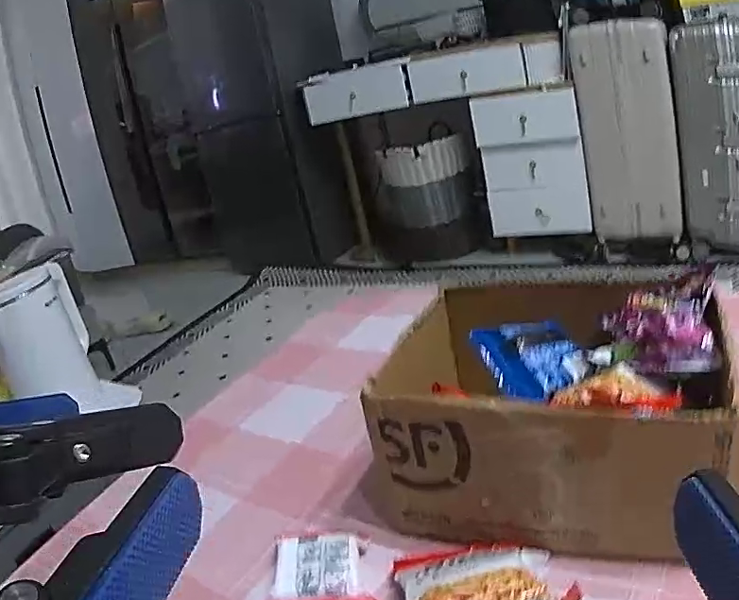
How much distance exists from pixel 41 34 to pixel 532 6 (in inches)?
130.44

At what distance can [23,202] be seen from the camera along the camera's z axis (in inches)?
147.70

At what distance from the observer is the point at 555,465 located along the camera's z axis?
0.993 feet

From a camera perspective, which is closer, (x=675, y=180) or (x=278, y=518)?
(x=278, y=518)

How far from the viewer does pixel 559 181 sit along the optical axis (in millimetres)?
2146

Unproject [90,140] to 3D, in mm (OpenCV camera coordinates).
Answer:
(-1884, -1057, 3459)

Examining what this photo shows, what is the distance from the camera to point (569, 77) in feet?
6.415

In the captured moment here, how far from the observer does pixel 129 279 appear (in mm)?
3663

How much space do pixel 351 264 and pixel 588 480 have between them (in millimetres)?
2507

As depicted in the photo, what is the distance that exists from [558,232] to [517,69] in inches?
26.73

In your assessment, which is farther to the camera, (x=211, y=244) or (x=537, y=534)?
(x=211, y=244)

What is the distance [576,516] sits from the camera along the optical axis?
311 mm

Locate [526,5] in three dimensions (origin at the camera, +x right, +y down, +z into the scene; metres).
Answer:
(0.572, -1.132, 1.954)

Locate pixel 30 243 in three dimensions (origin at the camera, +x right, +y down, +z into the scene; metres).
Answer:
(-1.447, -0.243, 2.158)

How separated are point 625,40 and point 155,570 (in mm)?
2144

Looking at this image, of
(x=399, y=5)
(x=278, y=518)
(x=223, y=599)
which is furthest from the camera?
(x=399, y=5)

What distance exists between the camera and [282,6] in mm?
2514

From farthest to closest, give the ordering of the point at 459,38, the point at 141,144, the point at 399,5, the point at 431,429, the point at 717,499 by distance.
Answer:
the point at 141,144 → the point at 399,5 → the point at 459,38 → the point at 431,429 → the point at 717,499

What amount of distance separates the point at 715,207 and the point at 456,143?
1.086 meters

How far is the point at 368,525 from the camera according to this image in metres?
0.419

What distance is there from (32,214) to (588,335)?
4.384 metres

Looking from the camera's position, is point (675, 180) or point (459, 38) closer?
point (675, 180)

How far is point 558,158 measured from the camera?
2.101m
